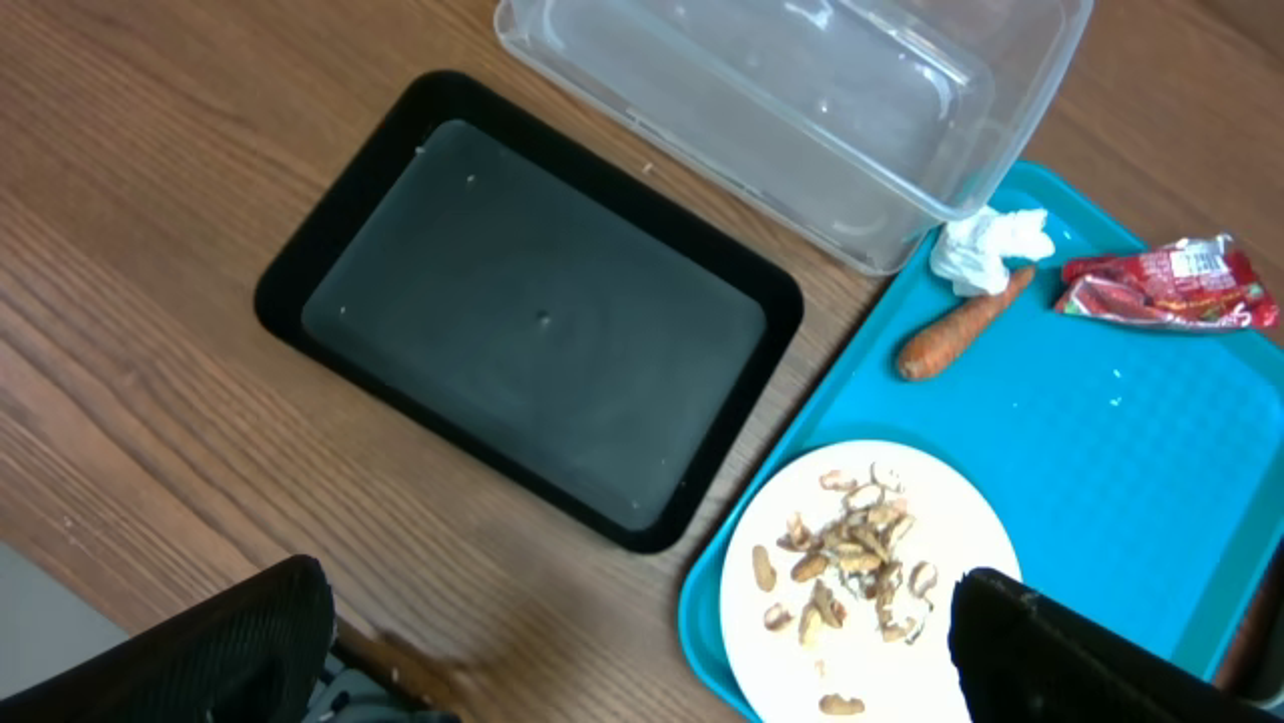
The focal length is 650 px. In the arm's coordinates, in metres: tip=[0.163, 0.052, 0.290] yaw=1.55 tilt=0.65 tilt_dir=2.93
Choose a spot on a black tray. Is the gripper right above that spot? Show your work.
Black tray: pixel (492, 280)
Where the gripper would land: (567, 510)
Error right in the image ≈ -0.050 m
Error up in the image ≈ 0.138 m
Image right, in the arm's axes = (cos(yaw), sin(yaw)) = (cos(1.55), sin(1.55)) = (0.021, 1.000)
Image up, in the arm's axes = (-sin(yaw), cos(yaw)) = (-1.000, 0.021)
Move = error right × image right + error up × image up = -0.050 × (0.021, 1.000) + 0.138 × (-1.000, 0.021) = (-0.139, -0.047) m
New position = tip + move = (0.163, 0.052) + (-0.139, -0.047) = (0.024, 0.005) m
Distance to move = √((-0.139)² + (-0.047)²) = 0.147 m
Lined up (within 0.02 m)? 0.147 ≥ 0.02, so no
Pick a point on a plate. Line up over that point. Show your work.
Plate: pixel (889, 673)
Where the gripper would land: (567, 510)
Error right in the image ≈ 0.192 m
Error up in the image ≈ -0.093 m
Image right, in the arm's axes = (cos(yaw), sin(yaw)) = (cos(1.55), sin(1.55)) = (0.021, 1.000)
Image up, in the arm's axes = (-sin(yaw), cos(yaw)) = (-1.000, 0.021)
Move = error right × image right + error up × image up = 0.192 × (0.021, 1.000) + (-0.093) × (-1.000, 0.021) = (0.097, 0.190) m
New position = tip + move = (0.163, 0.052) + (0.097, 0.190) = (0.260, 0.242) m
Distance to move = √(0.097² + 0.190²) = 0.213 m
Lined up before moving (within 0.02 m)? 0.213 ≥ 0.02, so no
